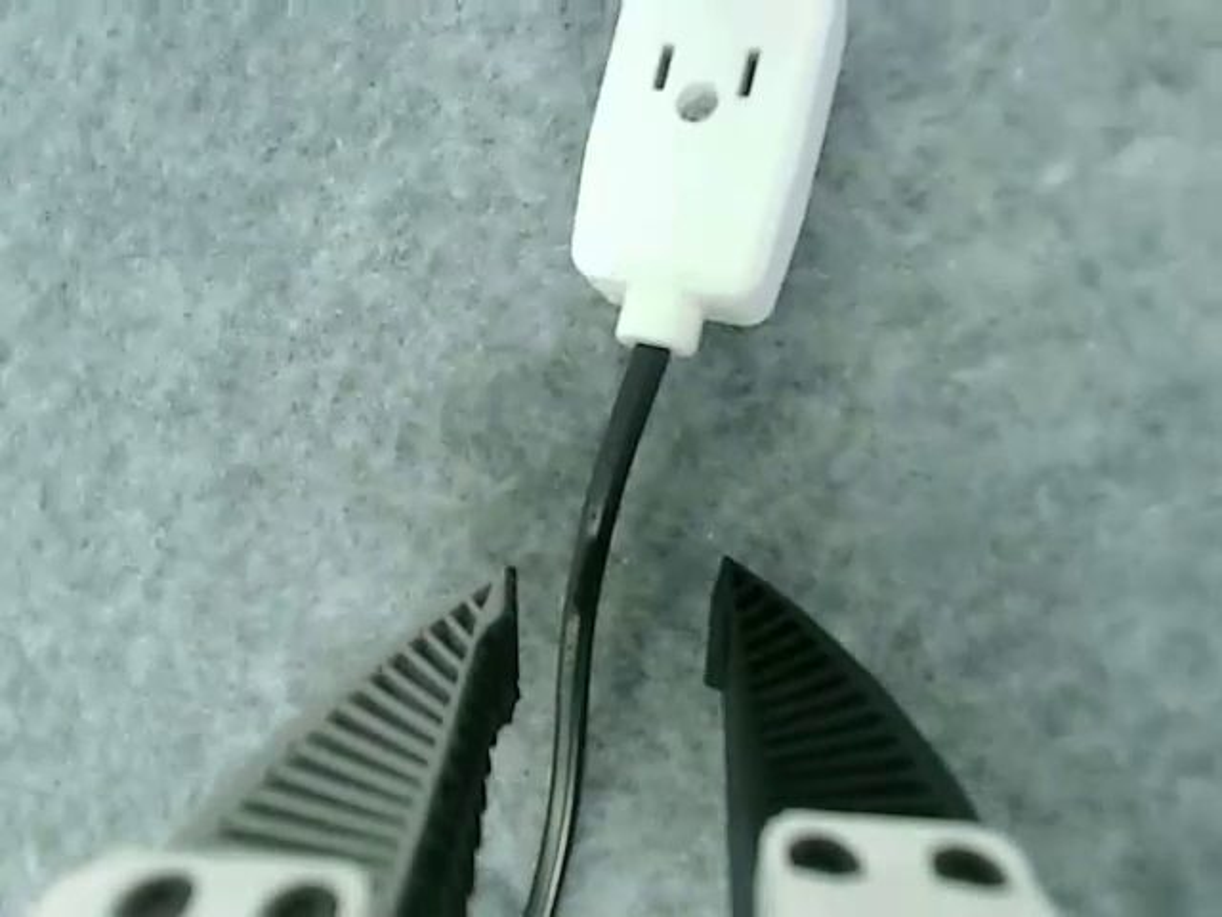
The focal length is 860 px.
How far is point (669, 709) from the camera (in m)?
0.133
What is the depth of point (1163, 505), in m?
0.114
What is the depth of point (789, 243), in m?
0.121
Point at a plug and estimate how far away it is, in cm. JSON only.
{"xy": [715, 96], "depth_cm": 11.7}
